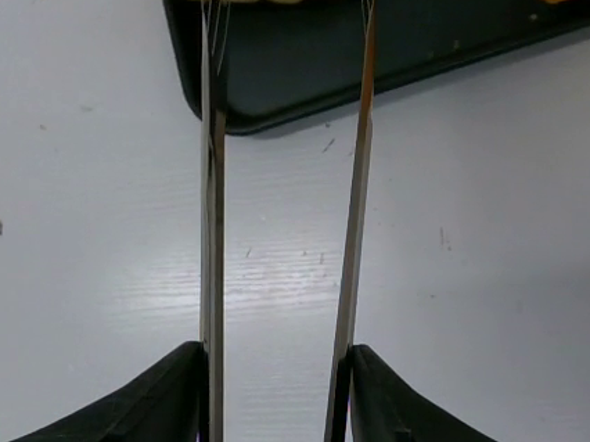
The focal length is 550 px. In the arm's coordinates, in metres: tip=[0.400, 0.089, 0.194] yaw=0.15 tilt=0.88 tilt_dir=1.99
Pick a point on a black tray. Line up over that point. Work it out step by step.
Black tray: pixel (452, 13)
Where the gripper would land: (379, 310)
Error right in the image: about 0.040 m
Error up in the image: about 0.164 m
Image right, in the arm's axes = (cos(yaw), sin(yaw)) = (cos(0.15), sin(0.15)) = (0.989, 0.149)
Image up, in the arm's axes = (-sin(yaw), cos(yaw)) = (-0.149, 0.989)
Move = error right * image right + error up * image up = 0.040 * (0.989, 0.149) + 0.164 * (-0.149, 0.989) = (0.015, 0.168) m
Target = tip + move = (0.400, 0.089) + (0.015, 0.168) = (0.415, 0.257) m
Distance to move = sqrt(0.015^2 + 0.168^2) = 0.169 m
Lined up before moving (within 0.02 m)? 0.169 >= 0.02, so no
